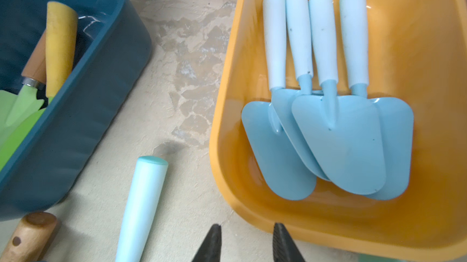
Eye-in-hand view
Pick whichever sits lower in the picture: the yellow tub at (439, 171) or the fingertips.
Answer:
the fingertips
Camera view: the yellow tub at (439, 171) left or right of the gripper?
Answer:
right
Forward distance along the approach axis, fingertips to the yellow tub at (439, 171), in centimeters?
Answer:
4.1
